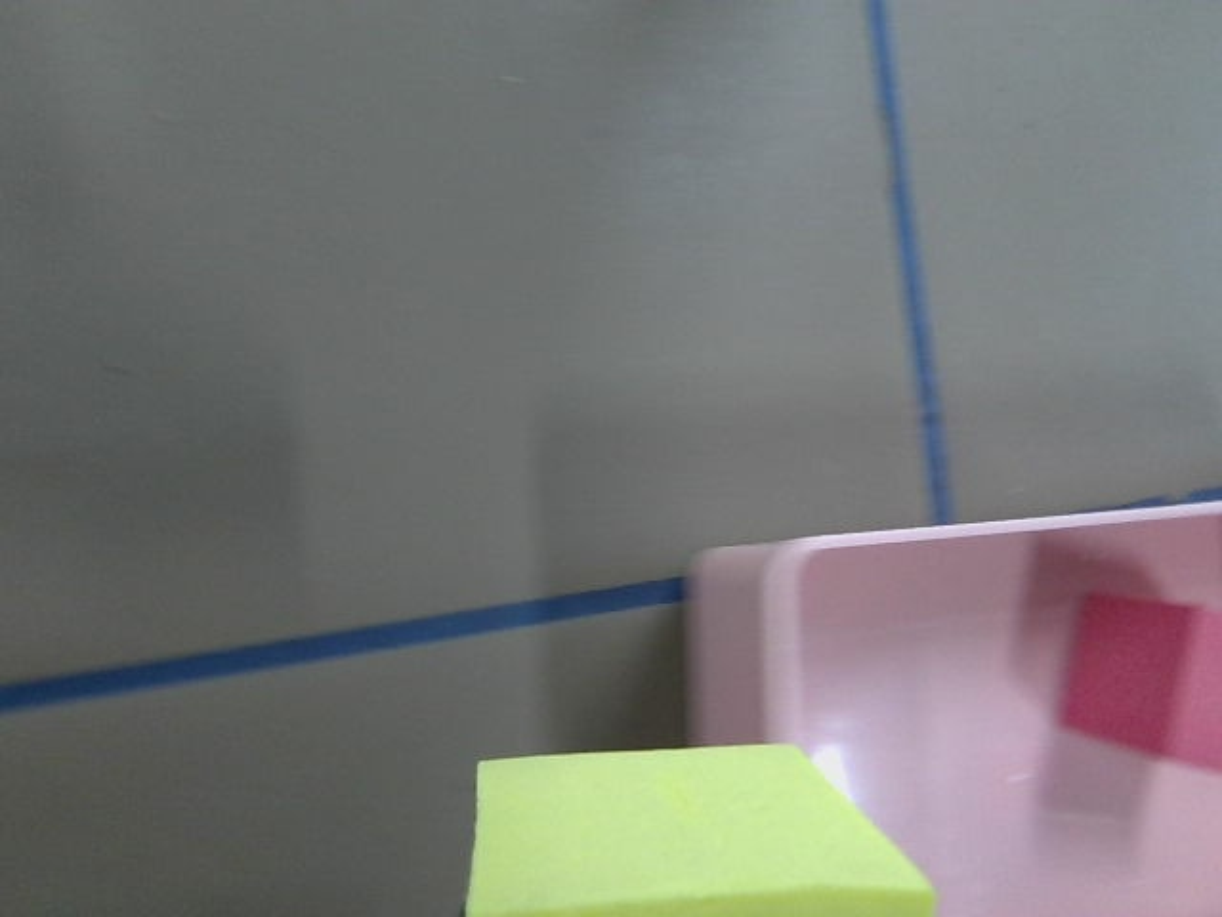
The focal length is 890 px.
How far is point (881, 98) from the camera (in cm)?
39.1
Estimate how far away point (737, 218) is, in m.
0.372
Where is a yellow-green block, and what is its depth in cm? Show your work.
Pixel: (711, 831)
Edges: (476, 831), (877, 831)
Size in the image = 877 - 476 = 401 px
Physical size ≈ 5.8 cm
Distance from the camera = focal length · physical size / size in the image = 890 · 5.8 / 401 = 12.9 cm
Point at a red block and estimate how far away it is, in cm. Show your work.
Pixel: (1142, 686)
Edges: (1140, 748), (1160, 603)
Size in the image = √((1160 - 1140)² + (748 - 603)²) = 146 px
Physical size ≈ 6.0 cm
Distance from the camera = focal length · physical size / size in the image = 890 · 6.0 / 146 = 36.6 cm
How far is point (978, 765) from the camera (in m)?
0.383
